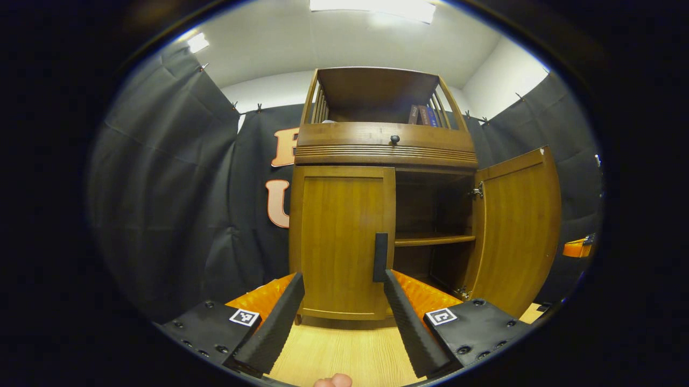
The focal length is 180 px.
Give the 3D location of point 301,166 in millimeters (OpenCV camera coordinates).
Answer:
(-118, -94, 461)

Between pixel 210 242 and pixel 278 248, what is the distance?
44.0 cm

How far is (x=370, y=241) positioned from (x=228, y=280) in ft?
3.152

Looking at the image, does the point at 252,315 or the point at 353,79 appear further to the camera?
the point at 353,79

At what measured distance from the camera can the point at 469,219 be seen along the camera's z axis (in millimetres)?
446

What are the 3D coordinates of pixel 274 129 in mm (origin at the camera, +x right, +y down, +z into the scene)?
(-500, -552, 1085)

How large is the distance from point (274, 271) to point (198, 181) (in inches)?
31.81

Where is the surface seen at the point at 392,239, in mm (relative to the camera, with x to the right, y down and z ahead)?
(127, 128, 420)

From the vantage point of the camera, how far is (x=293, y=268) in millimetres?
424

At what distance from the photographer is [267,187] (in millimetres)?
1015

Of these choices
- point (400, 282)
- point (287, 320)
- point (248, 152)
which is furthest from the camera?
point (248, 152)

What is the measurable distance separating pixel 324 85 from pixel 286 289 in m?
0.966

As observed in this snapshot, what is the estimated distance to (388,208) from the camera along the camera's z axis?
432 millimetres

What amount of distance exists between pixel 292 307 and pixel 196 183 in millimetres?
988

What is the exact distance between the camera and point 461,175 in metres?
0.444

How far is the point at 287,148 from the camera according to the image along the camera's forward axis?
1.033m

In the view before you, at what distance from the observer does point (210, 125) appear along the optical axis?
756mm

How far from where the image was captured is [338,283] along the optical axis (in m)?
0.416

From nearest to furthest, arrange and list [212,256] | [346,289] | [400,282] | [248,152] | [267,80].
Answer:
1. [400,282]
2. [346,289]
3. [212,256]
4. [248,152]
5. [267,80]

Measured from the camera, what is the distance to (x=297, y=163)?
0.466m

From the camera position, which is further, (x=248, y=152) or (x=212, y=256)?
(x=248, y=152)

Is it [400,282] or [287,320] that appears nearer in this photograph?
[287,320]

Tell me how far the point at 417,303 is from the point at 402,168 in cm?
41.9
